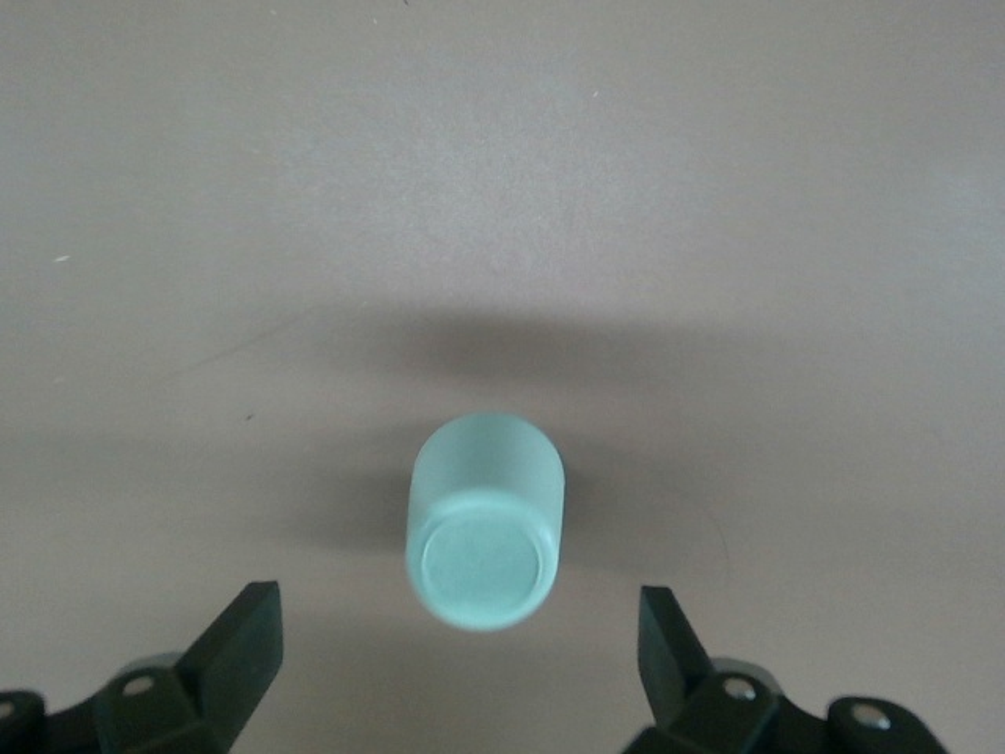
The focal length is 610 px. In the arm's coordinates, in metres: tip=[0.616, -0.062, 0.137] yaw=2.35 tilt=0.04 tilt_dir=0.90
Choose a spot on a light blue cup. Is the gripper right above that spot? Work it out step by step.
Light blue cup: pixel (487, 495)
Spot straight below the gripper: (473, 527)
Error right in the image ≈ 0.005 m
Error up in the image ≈ 0.009 m
Image right, in the arm's axes = (cos(yaw), sin(yaw)) = (cos(2.35), sin(2.35)) = (-0.703, 0.711)
Image up, in the arm's axes = (-sin(yaw), cos(yaw)) = (-0.711, -0.703)
Move = error right × image right + error up × image up = 0.005 × (-0.703, 0.711) + 0.009 × (-0.711, -0.703) = (-0.010, -0.003) m
New position = tip + move = (0.616, -0.062) + (-0.010, -0.003) = (0.606, -0.065) m
Length of the move = √((-0.010)² + (-0.003)²) = 0.010 m
Lined up (within 0.02 m)? 0.010 < 0.02, so yes
